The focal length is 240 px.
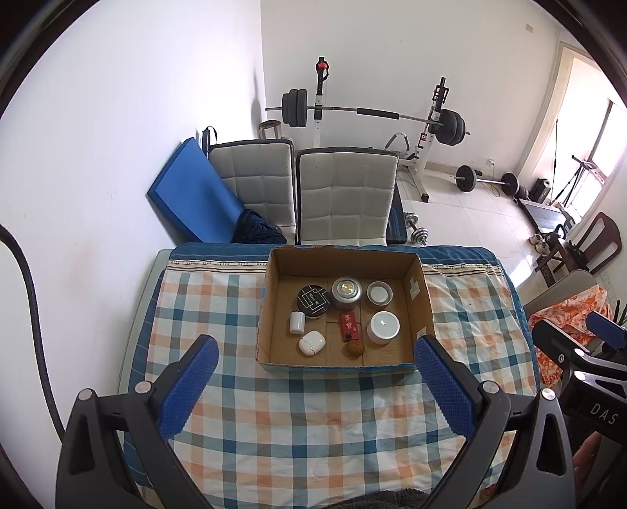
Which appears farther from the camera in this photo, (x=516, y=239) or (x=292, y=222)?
(x=516, y=239)

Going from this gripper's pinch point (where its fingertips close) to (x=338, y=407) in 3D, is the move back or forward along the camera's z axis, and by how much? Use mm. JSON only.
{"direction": "forward", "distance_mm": 289}

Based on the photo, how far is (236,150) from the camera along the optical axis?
86.6 centimetres

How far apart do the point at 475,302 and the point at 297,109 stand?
161.2cm

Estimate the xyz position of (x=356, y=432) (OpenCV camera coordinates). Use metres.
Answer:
(0.084, 0.330, 0.388)

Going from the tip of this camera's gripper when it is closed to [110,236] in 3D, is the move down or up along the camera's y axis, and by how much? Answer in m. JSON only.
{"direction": "up", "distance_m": 0.110}

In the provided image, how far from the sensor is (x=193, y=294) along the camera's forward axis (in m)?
0.555

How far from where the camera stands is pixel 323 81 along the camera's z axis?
1.413 metres

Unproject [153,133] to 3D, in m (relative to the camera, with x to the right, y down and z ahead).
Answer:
(-0.499, -0.413, 0.540)

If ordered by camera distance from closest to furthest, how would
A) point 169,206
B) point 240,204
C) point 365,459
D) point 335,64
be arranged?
point 365,459 < point 169,206 < point 240,204 < point 335,64

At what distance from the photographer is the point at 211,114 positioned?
2.921 feet

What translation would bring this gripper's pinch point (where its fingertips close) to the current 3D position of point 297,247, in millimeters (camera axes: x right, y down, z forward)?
(-36, -75, 383)

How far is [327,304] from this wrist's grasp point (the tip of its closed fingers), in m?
0.397

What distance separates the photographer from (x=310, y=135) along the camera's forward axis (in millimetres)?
1946

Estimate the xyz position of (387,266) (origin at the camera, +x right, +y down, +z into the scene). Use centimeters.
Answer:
(17.4, 0.1, 55.5)

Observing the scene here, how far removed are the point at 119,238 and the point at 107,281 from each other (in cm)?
12.1

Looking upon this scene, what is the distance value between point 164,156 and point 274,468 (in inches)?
36.09

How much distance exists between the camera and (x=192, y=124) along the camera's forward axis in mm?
760

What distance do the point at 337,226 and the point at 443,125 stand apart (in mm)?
1445

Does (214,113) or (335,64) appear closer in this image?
(214,113)

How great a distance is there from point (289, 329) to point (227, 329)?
147mm

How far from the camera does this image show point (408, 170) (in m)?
2.192

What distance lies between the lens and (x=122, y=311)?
489 mm

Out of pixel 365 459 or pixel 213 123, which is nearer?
pixel 365 459

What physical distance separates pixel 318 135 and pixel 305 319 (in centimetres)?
174.5

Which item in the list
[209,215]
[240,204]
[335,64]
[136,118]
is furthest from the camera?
[335,64]

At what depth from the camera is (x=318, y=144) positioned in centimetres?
187.0
